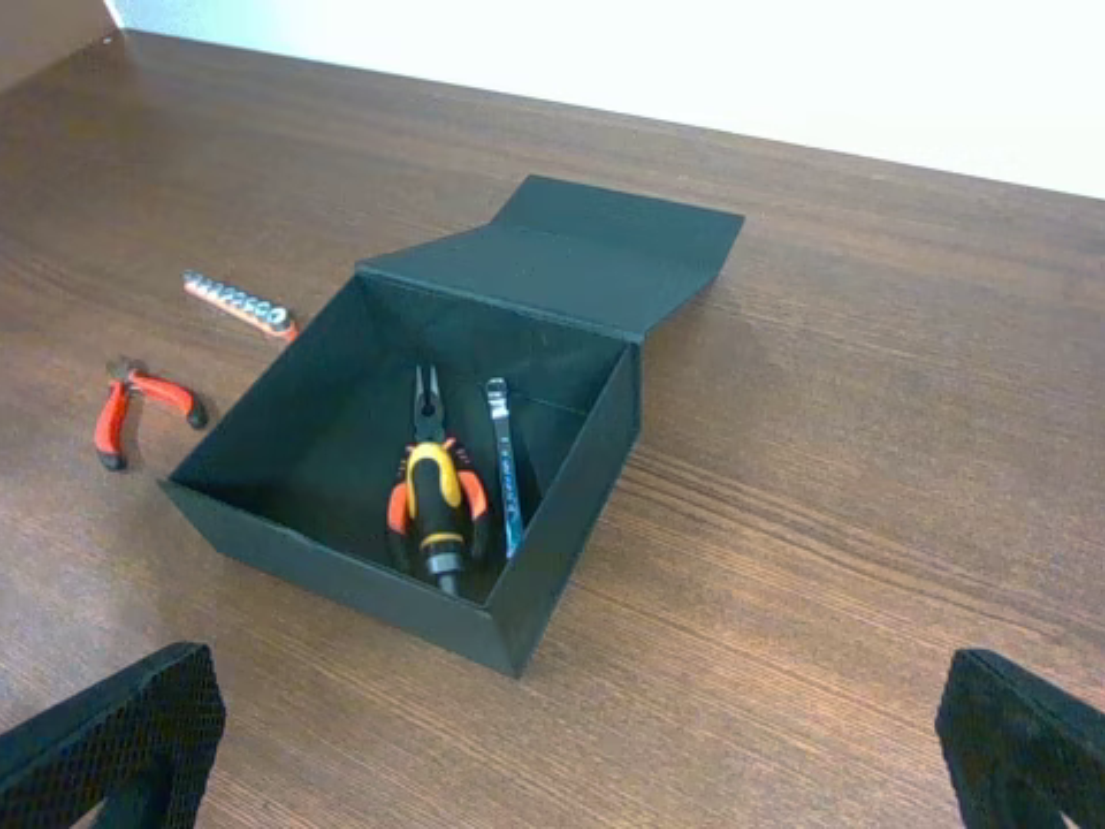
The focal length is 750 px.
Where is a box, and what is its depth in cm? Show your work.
Position in the image: (526, 300)
Edge pixels: (326, 309), (624, 455)
Size in pixels = sqrt((624 - 326)**2 + (455 - 309)**2) = 332 px
Real size ~ 21.1 cm
Depth = focal length * real size / size in pixels = 750 * 21.1 / 332 = 47.7 cm
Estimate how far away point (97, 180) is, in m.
0.74
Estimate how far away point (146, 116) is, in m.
0.82
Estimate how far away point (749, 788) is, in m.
0.35
